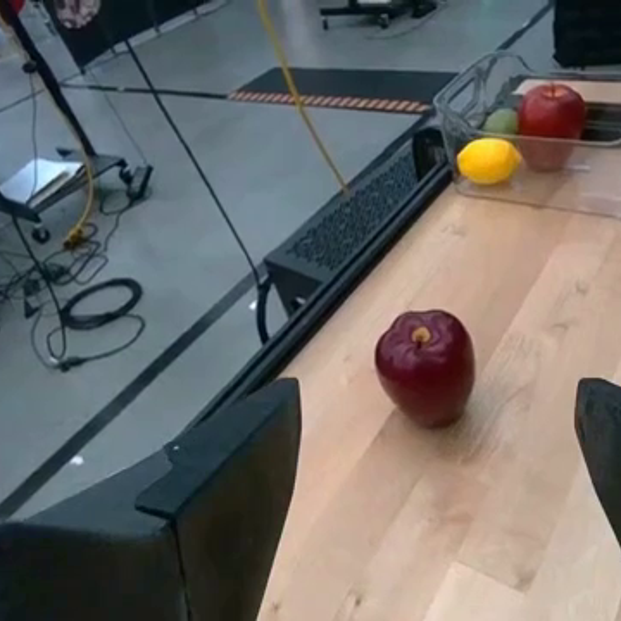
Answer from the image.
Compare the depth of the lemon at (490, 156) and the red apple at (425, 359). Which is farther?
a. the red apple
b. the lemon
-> b
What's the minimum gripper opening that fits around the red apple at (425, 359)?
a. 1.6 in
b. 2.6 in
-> b
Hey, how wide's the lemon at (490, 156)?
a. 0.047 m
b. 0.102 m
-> a
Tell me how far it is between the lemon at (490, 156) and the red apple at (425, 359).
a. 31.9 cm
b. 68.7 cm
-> a
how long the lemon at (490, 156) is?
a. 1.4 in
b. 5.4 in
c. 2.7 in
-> c
